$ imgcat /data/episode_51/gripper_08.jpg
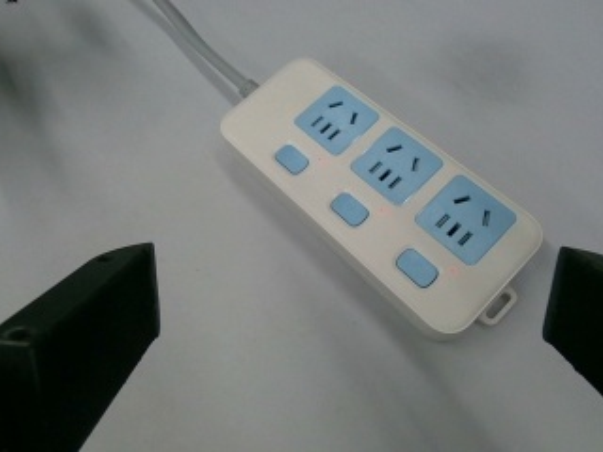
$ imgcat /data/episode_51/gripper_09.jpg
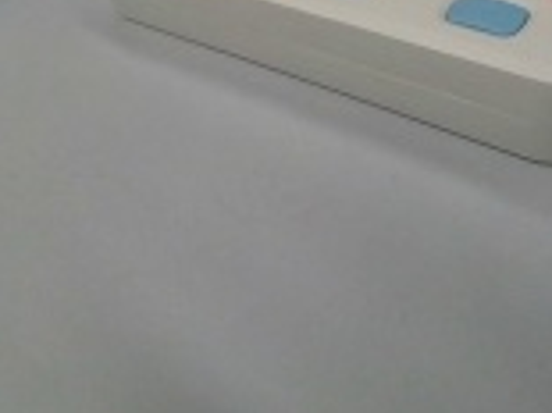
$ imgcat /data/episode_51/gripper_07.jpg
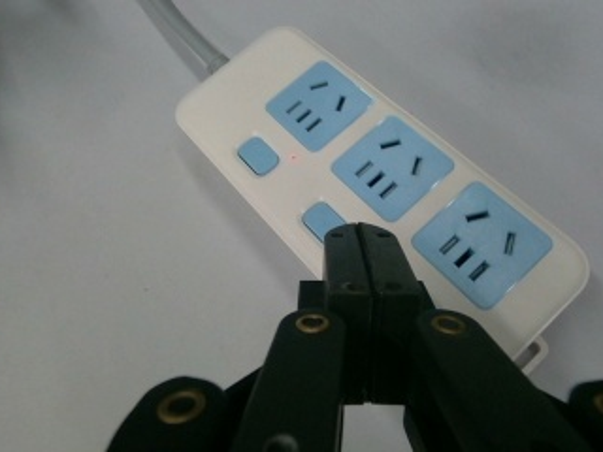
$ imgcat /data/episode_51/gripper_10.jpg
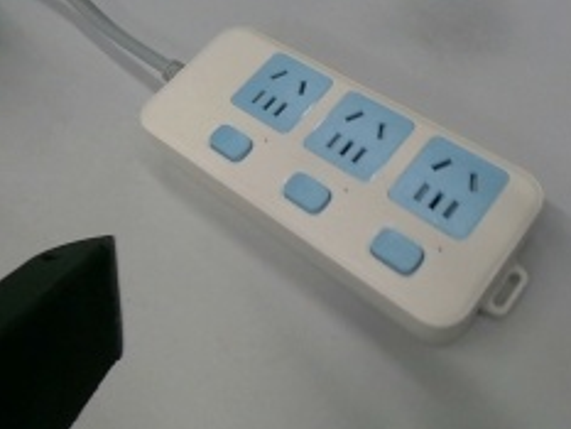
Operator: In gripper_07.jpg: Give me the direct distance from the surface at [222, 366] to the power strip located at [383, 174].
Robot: Roughly 10.0 centimetres
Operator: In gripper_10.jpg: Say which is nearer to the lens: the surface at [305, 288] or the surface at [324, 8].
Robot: The surface at [305, 288]
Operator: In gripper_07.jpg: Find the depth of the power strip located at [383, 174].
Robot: Roughly 15.2 centimetres
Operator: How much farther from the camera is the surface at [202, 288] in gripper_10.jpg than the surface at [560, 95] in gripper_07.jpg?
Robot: 4.9 centimetres
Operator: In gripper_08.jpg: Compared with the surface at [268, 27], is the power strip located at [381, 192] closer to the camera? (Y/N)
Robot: Y
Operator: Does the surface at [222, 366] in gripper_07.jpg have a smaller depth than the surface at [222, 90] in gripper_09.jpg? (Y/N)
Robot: Y
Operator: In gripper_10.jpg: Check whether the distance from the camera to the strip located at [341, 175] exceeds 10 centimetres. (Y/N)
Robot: Y
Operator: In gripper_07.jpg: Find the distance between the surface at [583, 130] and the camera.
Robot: Roughly 17.3 centimetres
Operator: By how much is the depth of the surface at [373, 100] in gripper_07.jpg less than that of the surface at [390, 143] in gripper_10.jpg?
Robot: 4.6 centimetres
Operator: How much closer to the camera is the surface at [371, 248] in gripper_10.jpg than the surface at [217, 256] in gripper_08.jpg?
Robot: 3.8 centimetres
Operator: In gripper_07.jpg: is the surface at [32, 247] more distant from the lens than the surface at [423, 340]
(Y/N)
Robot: Y
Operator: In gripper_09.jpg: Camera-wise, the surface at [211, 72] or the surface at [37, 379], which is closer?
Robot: The surface at [37, 379]
